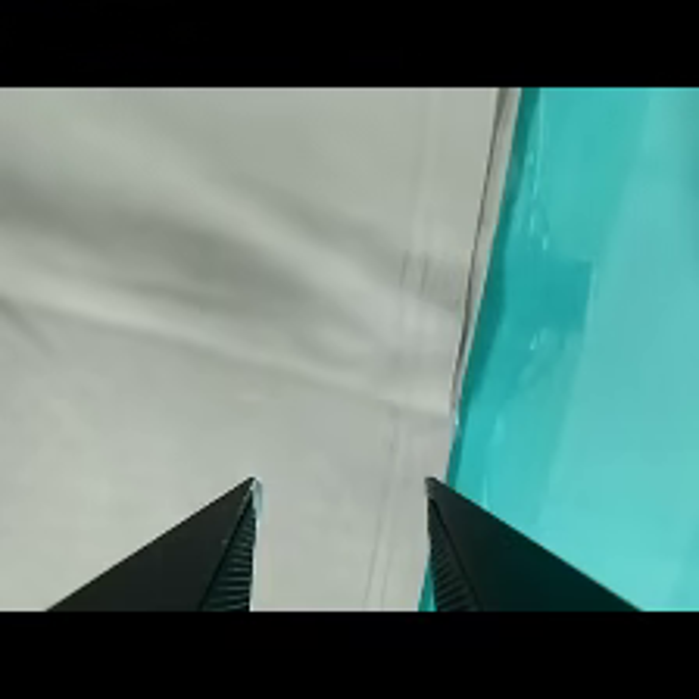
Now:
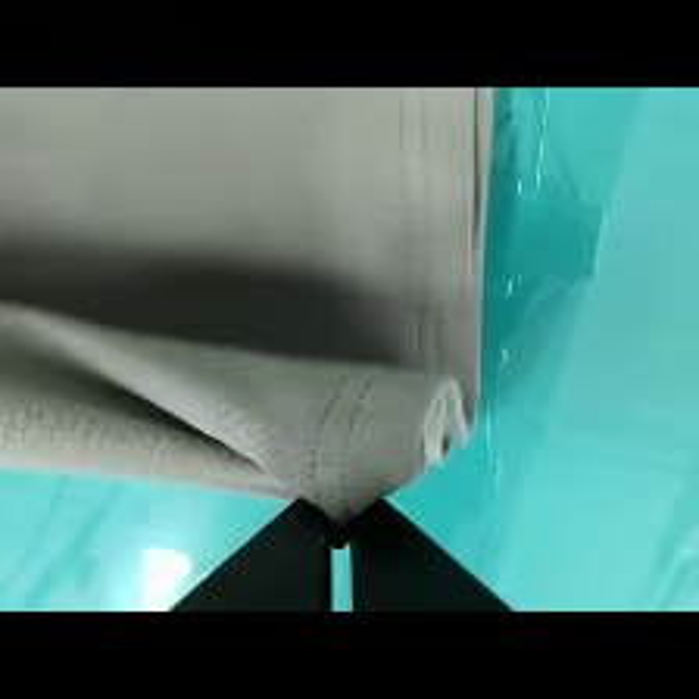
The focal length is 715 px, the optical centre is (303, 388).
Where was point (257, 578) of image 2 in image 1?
on the gripper
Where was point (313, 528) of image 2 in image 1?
on the gripper
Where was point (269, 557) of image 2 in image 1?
on the gripper
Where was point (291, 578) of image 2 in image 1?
on the gripper
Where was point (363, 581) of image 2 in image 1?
on the gripper
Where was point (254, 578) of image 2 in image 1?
on the gripper
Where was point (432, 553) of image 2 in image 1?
on the gripper
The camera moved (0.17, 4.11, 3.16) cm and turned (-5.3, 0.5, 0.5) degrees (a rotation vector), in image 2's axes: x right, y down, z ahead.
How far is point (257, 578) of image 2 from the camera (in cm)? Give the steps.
In image 1: it moves with the camera, so can't triangulate
Depth ≈ 11.4 cm
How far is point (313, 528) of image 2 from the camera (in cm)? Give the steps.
In image 1: it moves with the camera, so can't triangulate
Depth ≈ 13.5 cm
